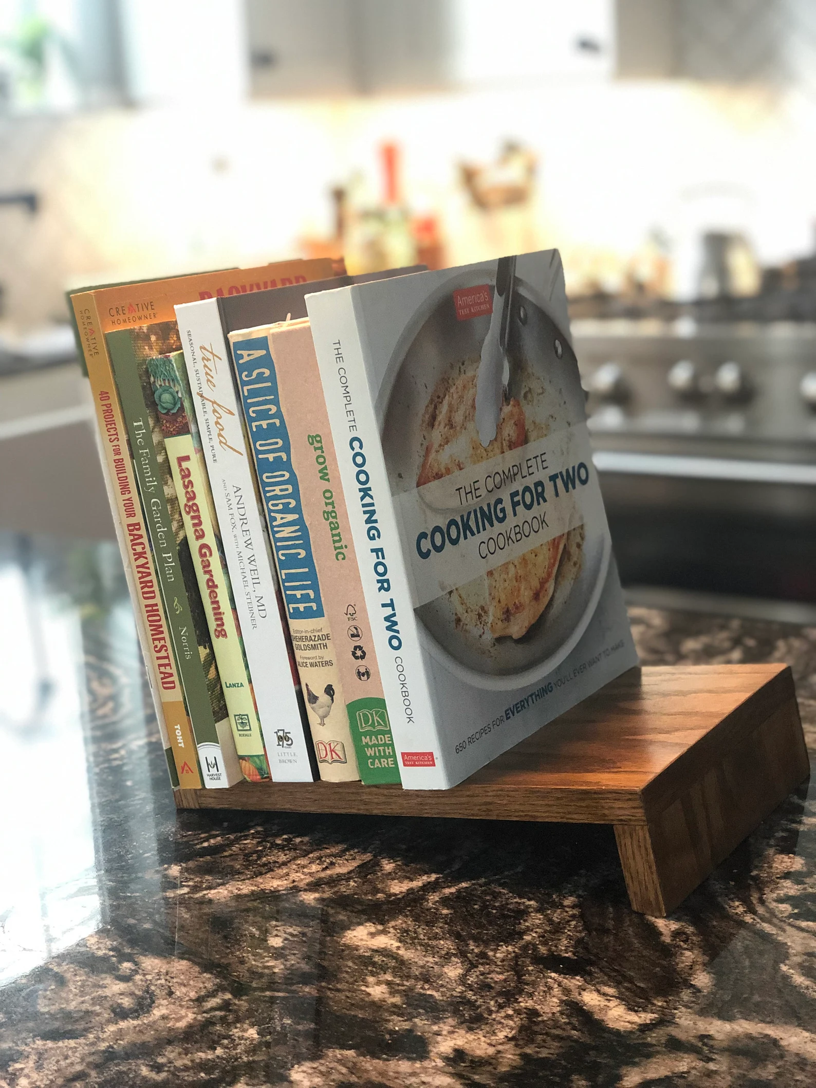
the wooden bookstand near (616, 774) ↔ the book stack near (354, 516) distance: 0.18 m.
the spot at pixel (573, 594) ↔ the spot at pixel (762, 887) distance: 0.20 m.
viewer distance to the wooden bookstand near (616, 774): 0.92 m.
